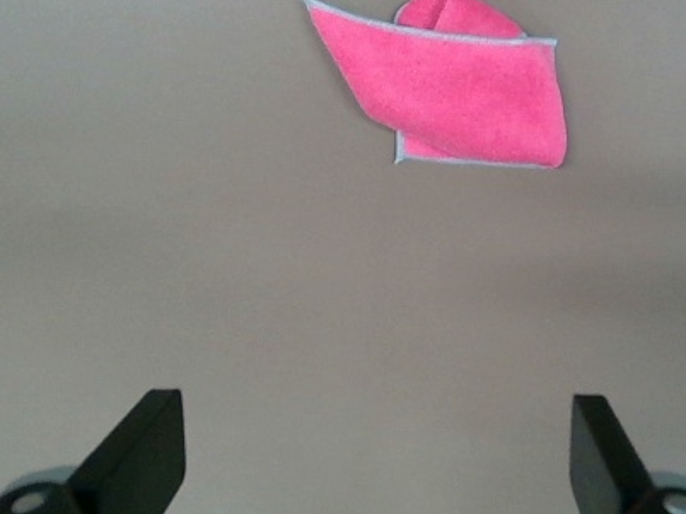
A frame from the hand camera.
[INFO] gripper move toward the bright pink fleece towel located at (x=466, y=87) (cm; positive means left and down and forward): [-4, -8, +36]
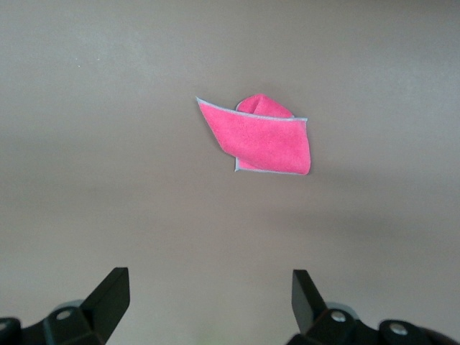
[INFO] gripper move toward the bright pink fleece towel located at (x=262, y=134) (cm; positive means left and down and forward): [-7, -9, +33]
